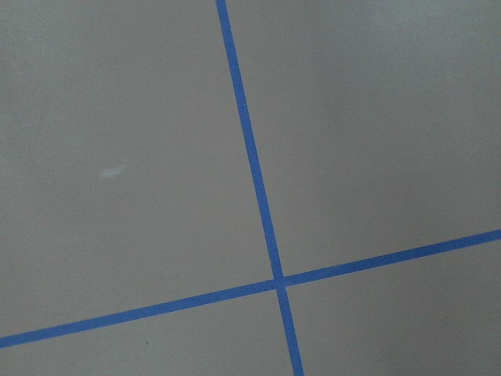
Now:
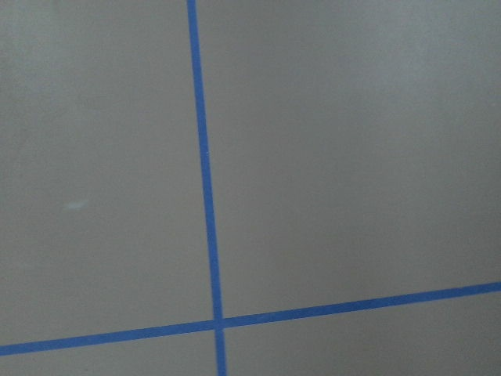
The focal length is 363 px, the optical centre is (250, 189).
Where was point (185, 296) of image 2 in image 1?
[241, 257]
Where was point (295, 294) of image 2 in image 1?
[357, 244]
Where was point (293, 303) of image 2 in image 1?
[356, 254]
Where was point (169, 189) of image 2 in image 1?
[211, 145]
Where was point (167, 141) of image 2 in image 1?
[203, 93]
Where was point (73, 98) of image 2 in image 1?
[95, 56]
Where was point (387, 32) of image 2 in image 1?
out of view
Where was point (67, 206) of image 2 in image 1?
[104, 174]
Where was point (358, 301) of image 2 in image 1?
[425, 246]
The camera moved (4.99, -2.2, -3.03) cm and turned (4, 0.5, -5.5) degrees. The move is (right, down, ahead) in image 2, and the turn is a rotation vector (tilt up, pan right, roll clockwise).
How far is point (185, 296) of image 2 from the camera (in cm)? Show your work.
In image 1: (241, 257)
Lens distortion: small
Corrected for the turn = (241, 257) rotated by (-4, -0.5, 5.5) degrees = (230, 282)
Parallax in x = 230 - 185 = 45 px
Pixels from centre = 230 - 250 = -20 px
Depth = (focal length × move right - pixels from centre × move ahead) / parallax = (363 × 4.99 - (-20) × (-3.03)) / 45 = (1811.37 - 60.6) / 45 = 1750.77 / 45 = 38.9 cm
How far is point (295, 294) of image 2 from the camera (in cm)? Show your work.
In image 1: (357, 244)
Lens distortion: small
Corrected for the turn = (357, 244) rotated by (-4, -0.5, 5.5) degrees = (348, 280)
Parallax in x = 348 - 295 = 53 px
Pixels from centre = 348 - 250 = 98 px
Depth = (focal length × move right - pixels from centre × move ahead) / parallax = (363 × 4.99 - 98 × (-3.03)) / 53 = (1811.37 - (-296.94)) / 53 = 2108.31 / 53 = 39.8 cm
